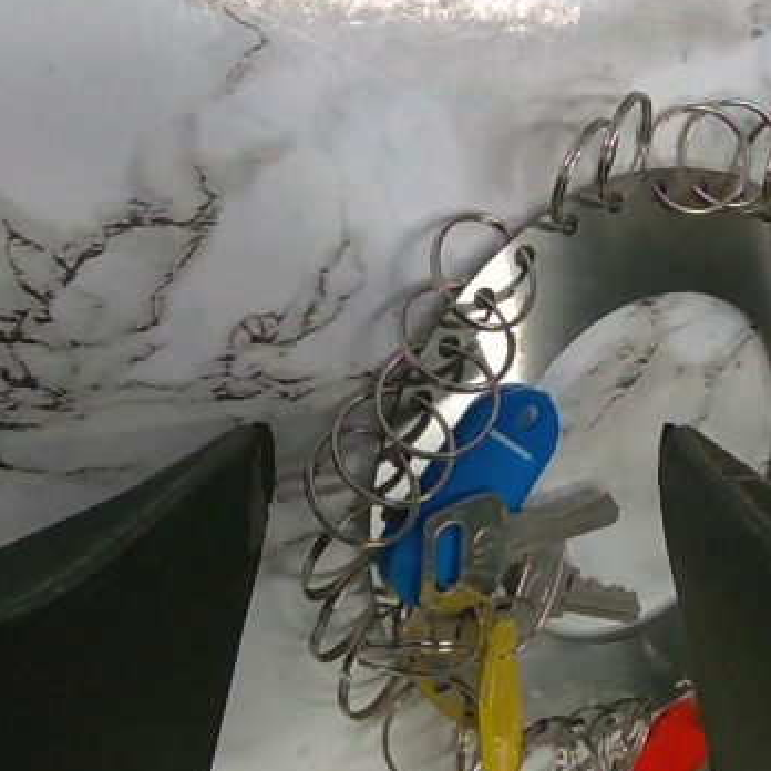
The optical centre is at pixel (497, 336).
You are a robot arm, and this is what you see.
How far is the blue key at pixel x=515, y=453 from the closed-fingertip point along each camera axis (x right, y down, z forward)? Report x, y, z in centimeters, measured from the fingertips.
[1.0, 0.5, 2.4]
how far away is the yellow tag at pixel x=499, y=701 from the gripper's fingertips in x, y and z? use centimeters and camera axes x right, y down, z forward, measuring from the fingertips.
[0.7, 5.6, 2.7]
